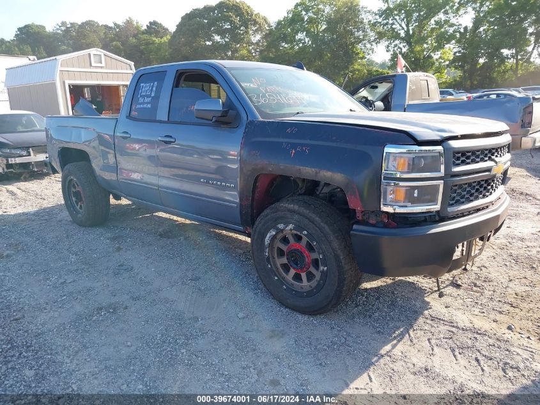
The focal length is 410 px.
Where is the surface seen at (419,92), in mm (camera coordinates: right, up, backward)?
(3067, 2255, -8430)

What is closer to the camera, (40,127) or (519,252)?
(519,252)

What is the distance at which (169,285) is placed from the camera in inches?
149

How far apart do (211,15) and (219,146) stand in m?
42.0

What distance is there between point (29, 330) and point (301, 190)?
2.34 m

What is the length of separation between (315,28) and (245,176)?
35817 mm

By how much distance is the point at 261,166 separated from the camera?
3197 millimetres

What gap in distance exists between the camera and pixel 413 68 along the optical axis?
35.7m

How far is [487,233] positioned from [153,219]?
4359mm

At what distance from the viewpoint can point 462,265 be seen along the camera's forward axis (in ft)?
9.57

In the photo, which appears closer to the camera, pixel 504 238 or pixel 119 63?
pixel 504 238

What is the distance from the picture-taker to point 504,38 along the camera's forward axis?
1446 inches

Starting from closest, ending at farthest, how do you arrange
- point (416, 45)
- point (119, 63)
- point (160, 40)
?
point (119, 63), point (416, 45), point (160, 40)

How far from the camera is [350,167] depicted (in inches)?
106

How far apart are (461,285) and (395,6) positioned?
40.6 meters

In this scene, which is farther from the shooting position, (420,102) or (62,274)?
(420,102)

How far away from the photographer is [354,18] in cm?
3478

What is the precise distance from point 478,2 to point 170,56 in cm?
3017

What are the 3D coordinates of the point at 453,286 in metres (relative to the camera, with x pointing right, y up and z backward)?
(1.61, -0.73, -3.61)

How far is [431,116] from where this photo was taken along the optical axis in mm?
3254

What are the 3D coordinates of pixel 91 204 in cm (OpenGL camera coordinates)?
(-231, -2, -531)

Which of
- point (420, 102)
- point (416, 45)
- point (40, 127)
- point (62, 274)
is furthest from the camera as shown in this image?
point (416, 45)

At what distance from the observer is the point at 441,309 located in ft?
10.6
